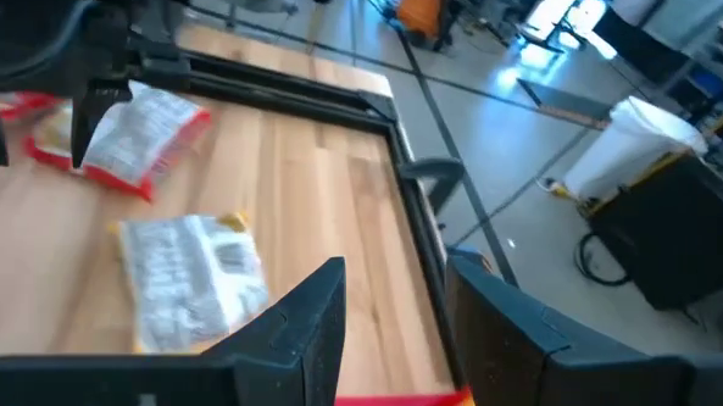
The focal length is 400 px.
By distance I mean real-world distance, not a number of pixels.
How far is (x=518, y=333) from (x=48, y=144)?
0.439 meters

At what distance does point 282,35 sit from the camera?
2.491 meters

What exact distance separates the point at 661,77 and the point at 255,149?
5.030 m

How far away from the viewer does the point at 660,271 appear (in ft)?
5.853

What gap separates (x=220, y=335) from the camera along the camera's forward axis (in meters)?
0.280

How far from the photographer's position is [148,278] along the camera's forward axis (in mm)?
287

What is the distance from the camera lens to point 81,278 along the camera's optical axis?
30.4cm

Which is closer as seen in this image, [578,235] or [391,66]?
[578,235]

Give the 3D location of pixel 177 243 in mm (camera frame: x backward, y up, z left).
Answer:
(-318, -32, 147)

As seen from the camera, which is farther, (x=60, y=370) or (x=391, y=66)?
(x=391, y=66)

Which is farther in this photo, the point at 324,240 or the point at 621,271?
the point at 621,271

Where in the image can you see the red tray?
(402,405)

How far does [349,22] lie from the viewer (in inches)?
115.29

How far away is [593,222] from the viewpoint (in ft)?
6.739

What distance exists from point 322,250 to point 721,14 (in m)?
4.979

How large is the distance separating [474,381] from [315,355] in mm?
43

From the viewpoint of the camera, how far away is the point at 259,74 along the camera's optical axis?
1.794ft

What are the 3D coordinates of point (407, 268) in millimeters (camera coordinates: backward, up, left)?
(-432, -71, -50)
